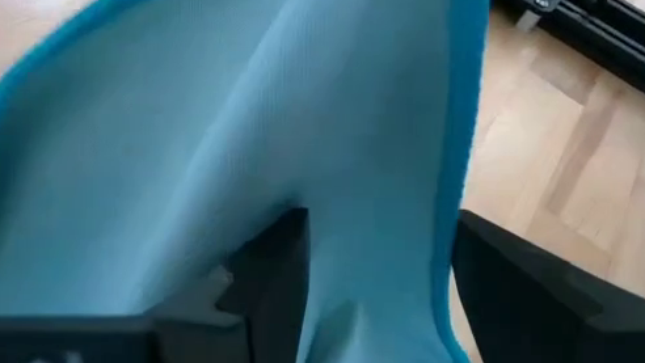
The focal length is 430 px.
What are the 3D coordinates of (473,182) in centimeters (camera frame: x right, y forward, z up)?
(8.4, 23.7, -0.1)

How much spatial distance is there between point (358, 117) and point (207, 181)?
0.04 metres

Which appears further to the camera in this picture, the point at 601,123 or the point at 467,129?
the point at 601,123

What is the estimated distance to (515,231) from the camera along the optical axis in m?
0.23

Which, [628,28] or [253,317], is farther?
[628,28]

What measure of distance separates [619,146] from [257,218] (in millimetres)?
281

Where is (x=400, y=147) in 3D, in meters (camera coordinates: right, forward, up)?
(0.019, 0.103, 0.008)

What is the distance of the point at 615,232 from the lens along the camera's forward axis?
24.1 centimetres

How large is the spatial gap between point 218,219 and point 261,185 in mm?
12

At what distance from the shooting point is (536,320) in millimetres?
67

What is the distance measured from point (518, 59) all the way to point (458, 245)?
0.26 metres

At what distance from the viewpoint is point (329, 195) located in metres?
0.11

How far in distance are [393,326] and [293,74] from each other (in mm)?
90

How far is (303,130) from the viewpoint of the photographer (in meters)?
0.10

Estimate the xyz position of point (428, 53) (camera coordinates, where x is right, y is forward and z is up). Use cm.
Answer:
(2.3, 9.0, 2.8)

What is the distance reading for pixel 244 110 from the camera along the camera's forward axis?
0.286 ft

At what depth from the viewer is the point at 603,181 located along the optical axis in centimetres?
26.0

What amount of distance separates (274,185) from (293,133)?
1.3 cm

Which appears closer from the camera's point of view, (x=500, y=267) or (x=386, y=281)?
(x=500, y=267)

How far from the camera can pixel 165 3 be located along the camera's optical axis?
0.300 ft

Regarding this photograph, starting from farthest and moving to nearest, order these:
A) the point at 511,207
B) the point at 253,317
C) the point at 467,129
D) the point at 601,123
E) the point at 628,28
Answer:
the point at 628,28 → the point at 601,123 → the point at 511,207 → the point at 467,129 → the point at 253,317

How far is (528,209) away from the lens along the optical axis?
0.23 meters

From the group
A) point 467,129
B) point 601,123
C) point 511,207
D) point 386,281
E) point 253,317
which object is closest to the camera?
point 253,317
